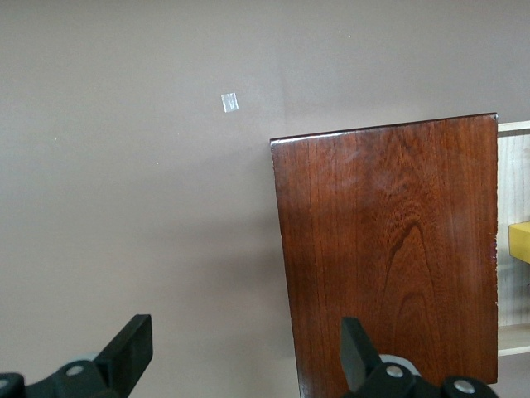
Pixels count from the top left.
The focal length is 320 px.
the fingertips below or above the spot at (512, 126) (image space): Below
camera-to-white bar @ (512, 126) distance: 39.1 cm
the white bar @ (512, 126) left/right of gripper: Right
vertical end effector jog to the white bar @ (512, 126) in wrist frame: 13.5 cm up
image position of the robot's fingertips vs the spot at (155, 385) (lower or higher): Higher
